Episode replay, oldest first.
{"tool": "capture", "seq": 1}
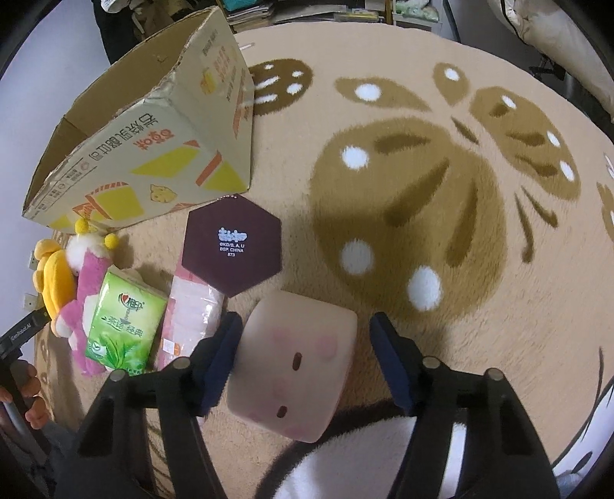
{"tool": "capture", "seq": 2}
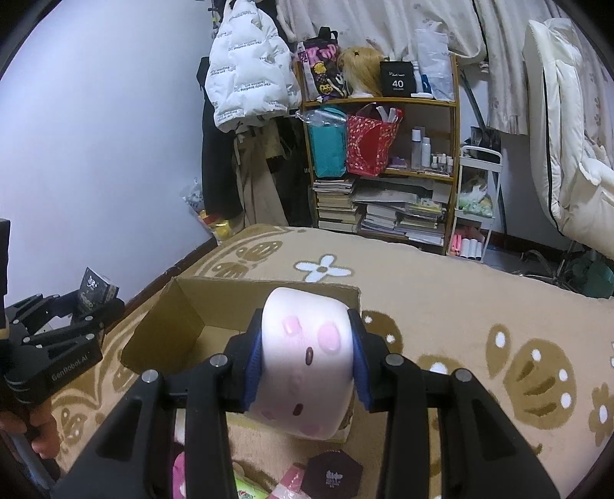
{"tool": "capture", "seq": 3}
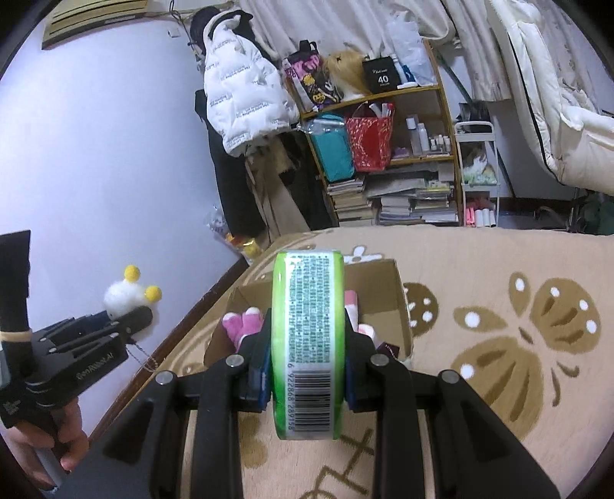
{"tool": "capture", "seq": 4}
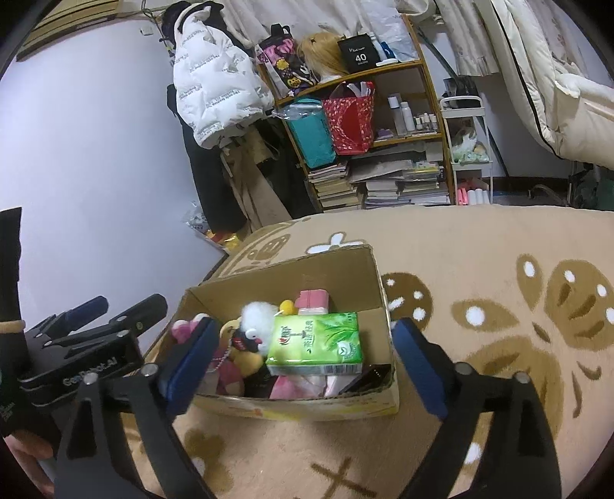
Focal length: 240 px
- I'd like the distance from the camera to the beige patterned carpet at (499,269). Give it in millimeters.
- about 252 millimeters
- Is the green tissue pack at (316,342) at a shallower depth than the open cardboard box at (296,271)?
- yep
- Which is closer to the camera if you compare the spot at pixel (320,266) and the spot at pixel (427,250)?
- the spot at pixel (320,266)
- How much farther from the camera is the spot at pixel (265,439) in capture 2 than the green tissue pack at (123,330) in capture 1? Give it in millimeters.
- 82 millimeters
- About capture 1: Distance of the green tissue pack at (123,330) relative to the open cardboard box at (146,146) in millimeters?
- about 126 millimeters
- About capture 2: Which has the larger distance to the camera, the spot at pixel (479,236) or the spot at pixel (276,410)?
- the spot at pixel (479,236)
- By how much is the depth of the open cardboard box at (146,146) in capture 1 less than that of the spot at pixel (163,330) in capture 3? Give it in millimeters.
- 979 millimeters
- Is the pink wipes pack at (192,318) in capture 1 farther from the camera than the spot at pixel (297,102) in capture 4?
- nope
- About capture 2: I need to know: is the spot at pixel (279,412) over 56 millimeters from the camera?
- yep
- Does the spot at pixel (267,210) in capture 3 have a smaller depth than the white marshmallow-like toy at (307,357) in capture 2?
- nope
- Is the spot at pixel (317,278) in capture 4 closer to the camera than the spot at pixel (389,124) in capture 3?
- yep
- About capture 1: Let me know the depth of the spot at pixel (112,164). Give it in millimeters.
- about 102 millimeters
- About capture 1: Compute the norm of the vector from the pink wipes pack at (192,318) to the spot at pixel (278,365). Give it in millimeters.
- about 78 millimeters
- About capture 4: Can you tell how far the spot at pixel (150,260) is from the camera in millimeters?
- about 1021 millimeters
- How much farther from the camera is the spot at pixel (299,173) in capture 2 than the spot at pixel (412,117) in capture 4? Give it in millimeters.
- 330 millimeters
